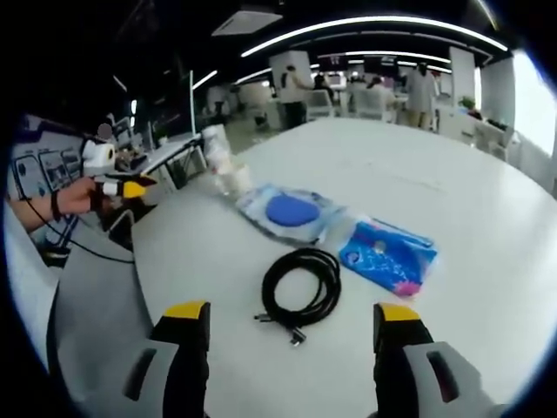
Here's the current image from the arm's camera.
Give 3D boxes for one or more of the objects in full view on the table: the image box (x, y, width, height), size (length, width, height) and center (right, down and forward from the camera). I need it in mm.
blue wipes packet: [339, 219, 98, 77]; [124, 106, 31]; [157, 56, 216] mm
coiled black cable: [255, 248, 86, 98]; [122, 98, 15]; [26, 101, 215] mm

